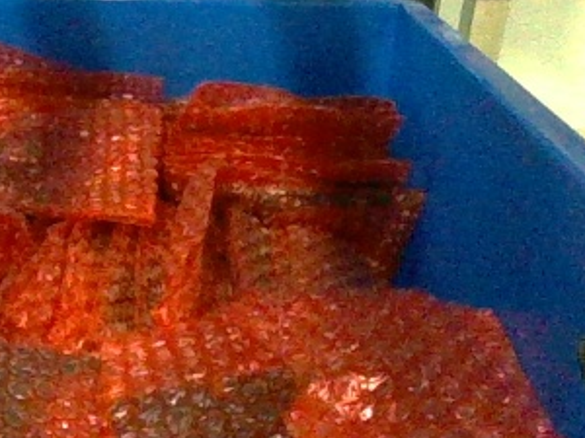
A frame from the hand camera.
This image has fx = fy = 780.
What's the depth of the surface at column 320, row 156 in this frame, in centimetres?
47.4
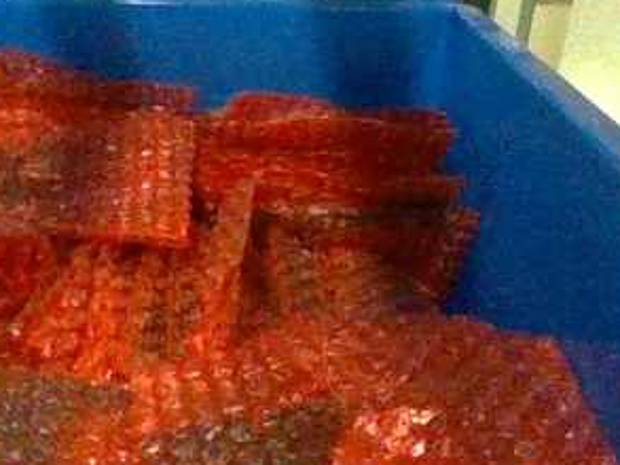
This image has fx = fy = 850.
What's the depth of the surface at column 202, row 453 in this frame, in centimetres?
26.8
